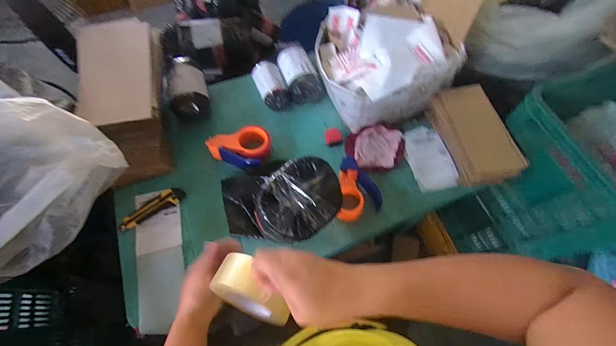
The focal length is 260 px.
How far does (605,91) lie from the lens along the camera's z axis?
70.9 cm

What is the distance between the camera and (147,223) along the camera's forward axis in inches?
24.97

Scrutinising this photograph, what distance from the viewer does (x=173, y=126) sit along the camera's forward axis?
74.7 centimetres

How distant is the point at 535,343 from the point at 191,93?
78.8 centimetres

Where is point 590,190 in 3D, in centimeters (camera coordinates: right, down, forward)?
(57.1, 3.5, 53.4)

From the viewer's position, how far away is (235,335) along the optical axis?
1.131 meters

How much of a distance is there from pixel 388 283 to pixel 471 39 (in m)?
0.943

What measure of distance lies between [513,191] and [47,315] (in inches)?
45.20

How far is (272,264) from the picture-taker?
0.274 metres

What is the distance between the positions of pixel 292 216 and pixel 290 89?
478 millimetres

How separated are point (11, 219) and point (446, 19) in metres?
0.990

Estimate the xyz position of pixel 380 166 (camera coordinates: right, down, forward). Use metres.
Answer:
(0.193, -0.017, 0.700)

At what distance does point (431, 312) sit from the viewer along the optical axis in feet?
0.836

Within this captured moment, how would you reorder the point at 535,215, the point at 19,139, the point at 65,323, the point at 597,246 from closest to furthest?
the point at 19,139 < the point at 65,323 < the point at 535,215 < the point at 597,246

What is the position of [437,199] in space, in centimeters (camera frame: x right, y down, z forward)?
(32.4, 6.5, 66.1)

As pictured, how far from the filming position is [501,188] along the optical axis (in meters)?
0.750

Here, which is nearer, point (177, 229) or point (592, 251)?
point (177, 229)

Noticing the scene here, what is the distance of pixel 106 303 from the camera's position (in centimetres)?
66.2

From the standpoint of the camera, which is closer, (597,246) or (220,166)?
(220,166)

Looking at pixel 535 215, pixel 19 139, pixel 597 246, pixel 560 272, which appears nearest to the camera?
pixel 560 272

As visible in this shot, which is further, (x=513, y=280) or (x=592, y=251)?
(x=592, y=251)

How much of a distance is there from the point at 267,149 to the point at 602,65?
2.818 feet

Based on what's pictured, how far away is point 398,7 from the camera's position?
772 millimetres
